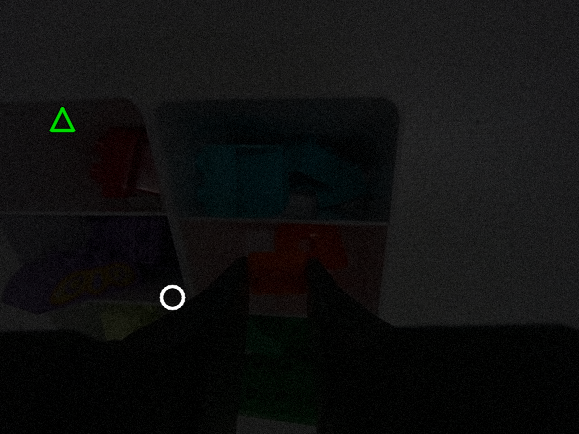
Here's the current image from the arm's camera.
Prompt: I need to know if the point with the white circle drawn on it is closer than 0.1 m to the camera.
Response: Nope

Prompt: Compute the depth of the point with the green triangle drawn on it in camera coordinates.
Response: 0.173 m

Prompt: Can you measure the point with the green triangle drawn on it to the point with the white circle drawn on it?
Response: 0.105 m

